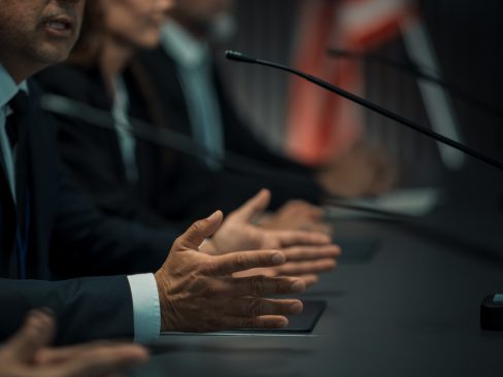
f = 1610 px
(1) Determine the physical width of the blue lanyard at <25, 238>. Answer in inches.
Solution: About 0.6 in
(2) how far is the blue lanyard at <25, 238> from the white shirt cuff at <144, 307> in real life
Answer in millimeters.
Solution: About 347 mm
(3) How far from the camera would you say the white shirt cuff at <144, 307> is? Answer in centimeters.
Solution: About 193.8 cm
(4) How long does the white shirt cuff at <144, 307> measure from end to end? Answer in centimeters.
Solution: About 8.1 cm
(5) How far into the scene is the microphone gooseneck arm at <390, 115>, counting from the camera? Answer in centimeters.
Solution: About 200.5 cm
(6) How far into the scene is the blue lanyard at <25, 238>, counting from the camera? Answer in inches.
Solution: About 87.6 in
